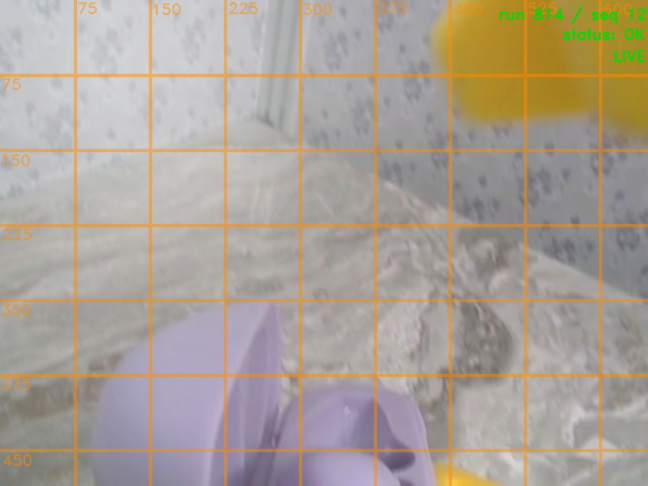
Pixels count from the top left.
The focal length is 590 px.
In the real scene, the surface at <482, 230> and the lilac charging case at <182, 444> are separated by 597 millimeters, point to point.
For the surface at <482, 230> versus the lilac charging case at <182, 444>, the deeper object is the surface at <482, 230>.
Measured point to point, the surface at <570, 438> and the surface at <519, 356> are 81 millimeters apart.
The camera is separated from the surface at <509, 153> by 666 millimeters.
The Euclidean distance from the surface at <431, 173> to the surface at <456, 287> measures 241 millimeters.
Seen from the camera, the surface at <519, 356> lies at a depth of 462 millimeters.
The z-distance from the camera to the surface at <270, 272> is 496 millimeters.
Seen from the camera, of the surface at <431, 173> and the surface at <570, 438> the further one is the surface at <431, 173>.
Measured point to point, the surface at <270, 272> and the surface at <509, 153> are 329 millimeters apart.
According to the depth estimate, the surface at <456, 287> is 527 millimeters from the camera.
